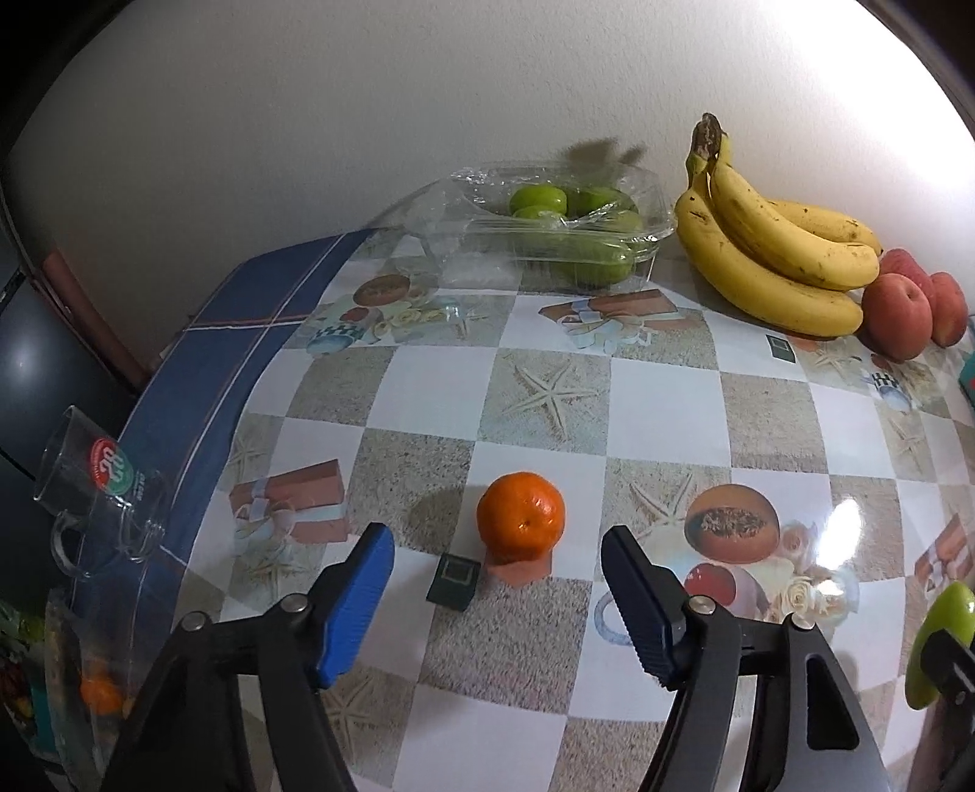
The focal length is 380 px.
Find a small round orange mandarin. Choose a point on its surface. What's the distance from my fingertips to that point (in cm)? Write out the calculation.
Where the fingertips would meet: at (493, 526), depth ≈ 13.1 cm
Small round orange mandarin: at (520, 515), depth ≈ 14.1 cm
Ahead = object depth - fingertip depth = 14.1 - 13.1 = 1.0 cm
Right of the fingertips ≈ 1.0 cm
Down from the fingertips ≈ -0.2 cm
Distance = sqrt(ahead^2 + right^2 + down^2) = sqrt(1.0^2 + 1.0^2 + (-0.2)^2) = 1.4 cm
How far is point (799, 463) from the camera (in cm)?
15.2
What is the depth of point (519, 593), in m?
0.152
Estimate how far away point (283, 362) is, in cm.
25.2
